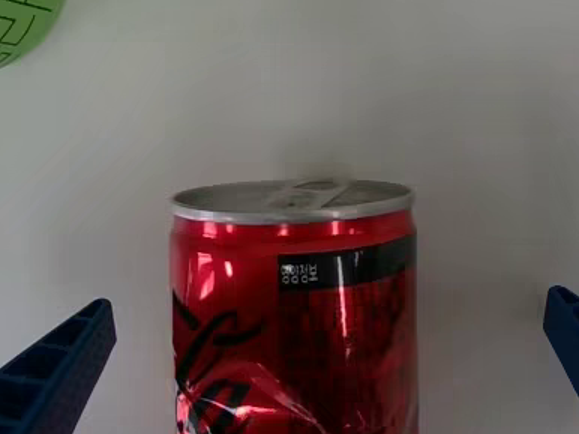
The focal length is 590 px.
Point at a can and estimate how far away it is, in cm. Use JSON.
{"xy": [296, 394], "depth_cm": 10.4}
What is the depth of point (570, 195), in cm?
14.3
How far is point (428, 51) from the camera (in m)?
0.148
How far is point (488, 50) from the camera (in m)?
0.145
